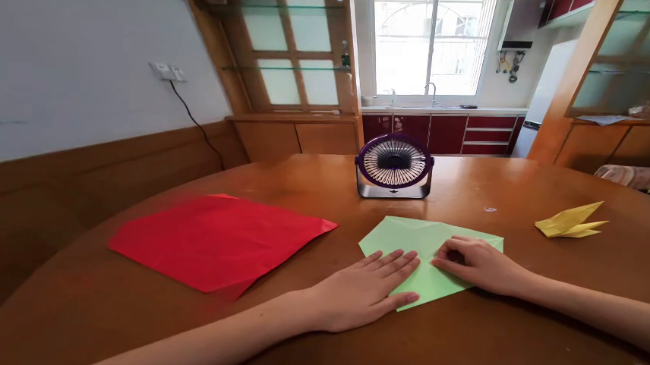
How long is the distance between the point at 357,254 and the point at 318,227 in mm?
104

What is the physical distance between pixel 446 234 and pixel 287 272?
247 mm

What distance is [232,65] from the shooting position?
1964 mm

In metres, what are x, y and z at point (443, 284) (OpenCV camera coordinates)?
(0.142, 0.166, 0.252)

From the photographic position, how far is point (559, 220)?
30.6 centimetres

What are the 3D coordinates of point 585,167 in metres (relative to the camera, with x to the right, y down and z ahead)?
(1.876, -0.181, 1.360)

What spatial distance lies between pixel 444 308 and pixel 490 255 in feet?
0.311

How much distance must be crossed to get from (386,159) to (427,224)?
0.675 feet

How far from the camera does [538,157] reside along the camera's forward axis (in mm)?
1536

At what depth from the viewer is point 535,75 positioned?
270.1cm

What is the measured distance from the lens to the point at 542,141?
1.529m

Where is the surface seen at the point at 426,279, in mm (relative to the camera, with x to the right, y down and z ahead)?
(123, 161, 264)

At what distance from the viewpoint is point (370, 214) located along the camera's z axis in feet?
1.482

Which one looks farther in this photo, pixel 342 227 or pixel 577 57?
pixel 577 57

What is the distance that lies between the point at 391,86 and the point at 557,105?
2284mm

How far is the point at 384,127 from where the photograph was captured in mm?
7088

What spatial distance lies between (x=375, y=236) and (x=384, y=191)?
199 millimetres

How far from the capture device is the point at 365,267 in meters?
0.288

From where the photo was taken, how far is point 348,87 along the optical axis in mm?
1756
